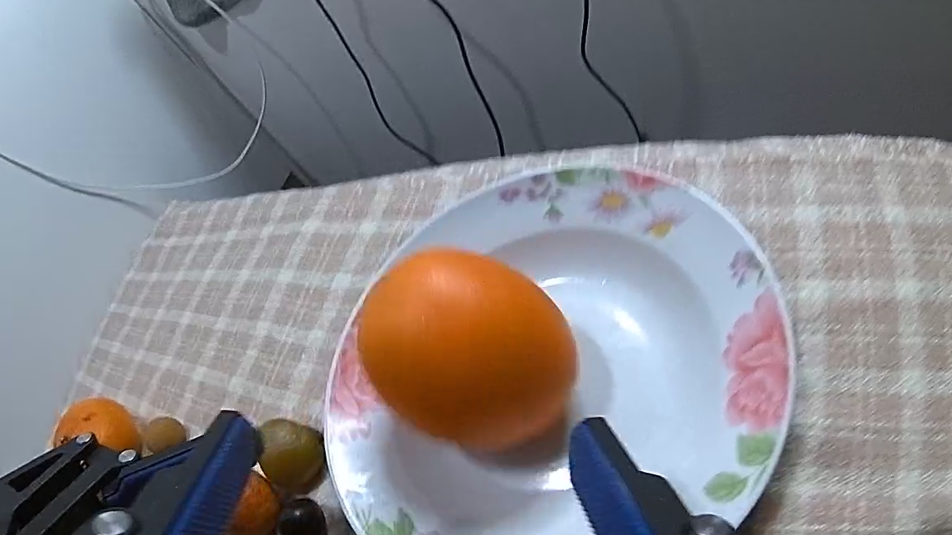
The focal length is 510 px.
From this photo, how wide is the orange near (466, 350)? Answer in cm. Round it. I'd estimate 8 centimetres.
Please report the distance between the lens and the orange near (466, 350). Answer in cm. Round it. Roughly 16 centimetres.
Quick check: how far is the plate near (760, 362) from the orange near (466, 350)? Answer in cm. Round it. Just about 10 centimetres.
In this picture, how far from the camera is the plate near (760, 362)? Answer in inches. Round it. Its depth is about 5 inches.
